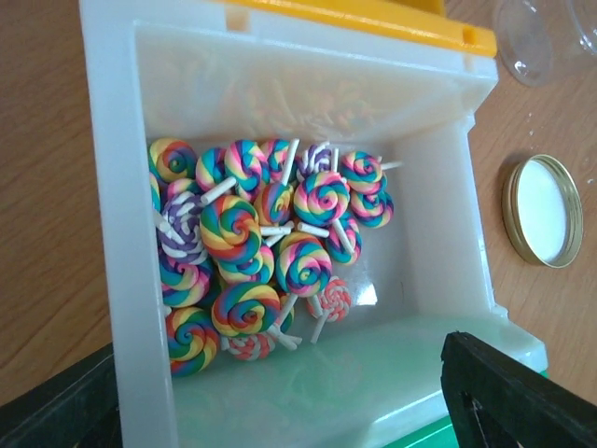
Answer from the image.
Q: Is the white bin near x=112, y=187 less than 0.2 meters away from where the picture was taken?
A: yes
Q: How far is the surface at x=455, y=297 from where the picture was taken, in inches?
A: The estimated depth of the surface at x=455, y=297 from the camera is 7.3 inches.
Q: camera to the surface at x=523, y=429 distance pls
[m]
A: The depth of the surface at x=523, y=429 is 0.063 meters.
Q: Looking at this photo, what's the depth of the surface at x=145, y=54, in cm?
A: Along the camera's viewing axis, the surface at x=145, y=54 is 9.2 centimeters out.
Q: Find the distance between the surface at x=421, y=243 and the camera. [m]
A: Measured from the camera, the surface at x=421, y=243 is 0.201 meters away.
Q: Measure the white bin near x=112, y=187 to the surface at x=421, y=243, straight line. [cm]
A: A straight line from the white bin near x=112, y=187 to the surface at x=421, y=243 would be 16.7 centimeters long.
